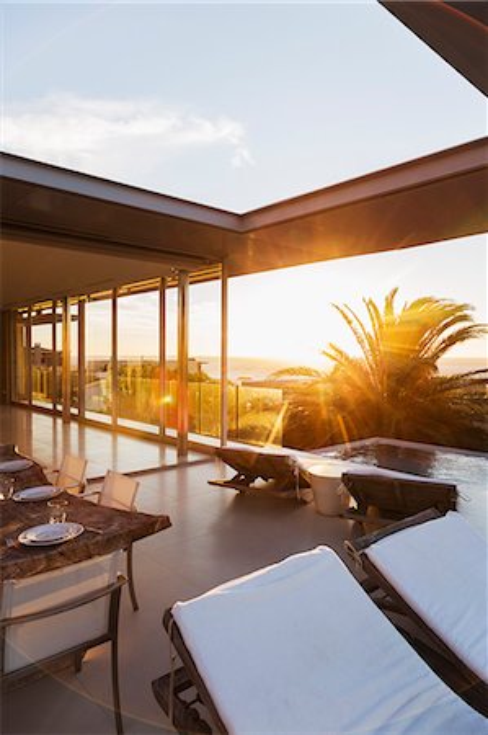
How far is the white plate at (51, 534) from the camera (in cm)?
255.7
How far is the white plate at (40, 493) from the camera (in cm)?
327.3
